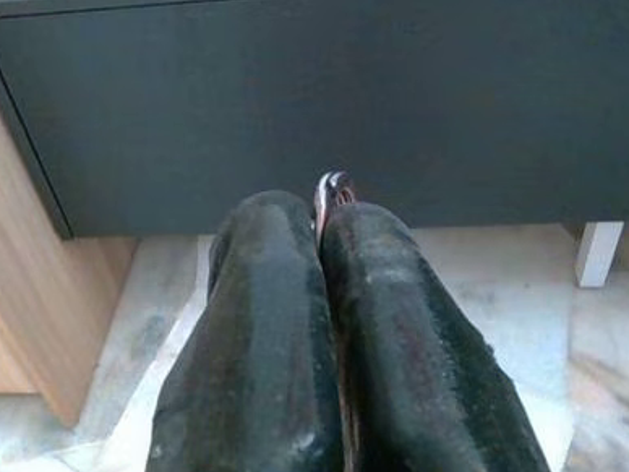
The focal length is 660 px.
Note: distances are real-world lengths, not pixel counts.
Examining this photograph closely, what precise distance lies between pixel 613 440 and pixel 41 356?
0.743 m

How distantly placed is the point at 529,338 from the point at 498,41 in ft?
1.554

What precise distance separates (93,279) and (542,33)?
70.6cm

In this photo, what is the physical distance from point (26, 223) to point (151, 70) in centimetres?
26.6

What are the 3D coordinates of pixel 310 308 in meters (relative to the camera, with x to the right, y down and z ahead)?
(-0.001, 0.007, 0.063)

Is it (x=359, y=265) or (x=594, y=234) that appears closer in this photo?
(x=359, y=265)

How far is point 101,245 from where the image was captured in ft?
3.328

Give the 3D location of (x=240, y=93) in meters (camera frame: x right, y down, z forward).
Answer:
(-0.084, -0.160, 0.727)

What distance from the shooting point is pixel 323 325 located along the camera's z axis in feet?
0.206

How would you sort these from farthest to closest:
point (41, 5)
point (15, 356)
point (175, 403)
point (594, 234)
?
1. point (594, 234)
2. point (15, 356)
3. point (41, 5)
4. point (175, 403)

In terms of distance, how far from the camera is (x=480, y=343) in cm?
6.6

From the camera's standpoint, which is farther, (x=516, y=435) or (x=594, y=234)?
(x=594, y=234)

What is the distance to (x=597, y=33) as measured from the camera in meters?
0.668

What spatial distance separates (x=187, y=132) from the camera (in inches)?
30.06

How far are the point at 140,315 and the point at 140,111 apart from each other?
43.4cm

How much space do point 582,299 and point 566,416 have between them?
0.681ft

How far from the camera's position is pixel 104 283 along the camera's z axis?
1023mm

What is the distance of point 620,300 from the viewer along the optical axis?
1004 millimetres

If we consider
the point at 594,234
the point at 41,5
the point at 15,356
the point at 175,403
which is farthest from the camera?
the point at 594,234

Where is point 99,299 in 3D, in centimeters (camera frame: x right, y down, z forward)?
(-33.5, 9.8, 100.2)

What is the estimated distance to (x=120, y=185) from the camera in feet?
2.701

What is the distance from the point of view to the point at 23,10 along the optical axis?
659 millimetres

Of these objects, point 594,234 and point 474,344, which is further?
point 594,234
